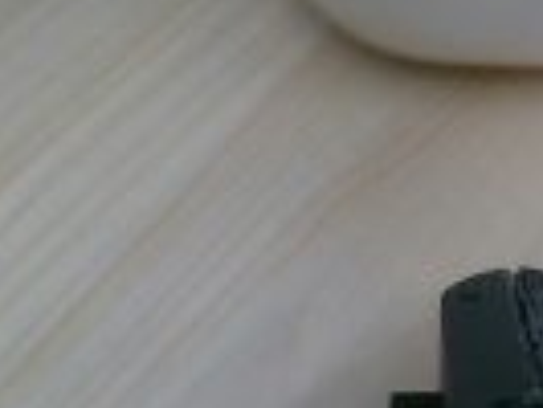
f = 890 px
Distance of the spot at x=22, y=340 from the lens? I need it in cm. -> Looks like 15.7cm.
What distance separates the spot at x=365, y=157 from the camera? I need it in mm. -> Approximately 166mm.
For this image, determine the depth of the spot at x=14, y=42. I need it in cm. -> The depth is 19.1cm.
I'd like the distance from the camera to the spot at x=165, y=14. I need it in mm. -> Looks like 190mm.
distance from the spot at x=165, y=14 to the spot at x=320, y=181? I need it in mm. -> I get 52mm.
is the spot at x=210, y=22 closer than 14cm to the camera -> no
